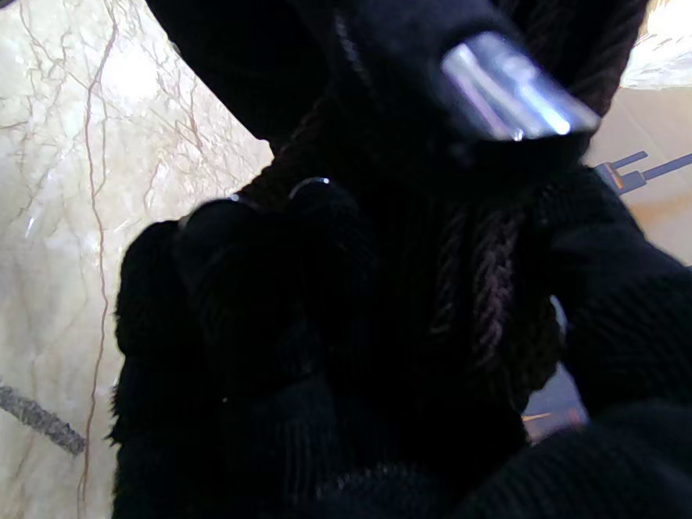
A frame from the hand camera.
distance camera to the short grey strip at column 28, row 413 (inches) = 7.1
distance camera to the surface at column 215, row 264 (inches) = 2.9
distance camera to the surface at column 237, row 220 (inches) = 3.1
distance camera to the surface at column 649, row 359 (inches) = 2.3
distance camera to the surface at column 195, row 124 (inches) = 14.2
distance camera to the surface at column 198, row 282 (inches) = 2.9
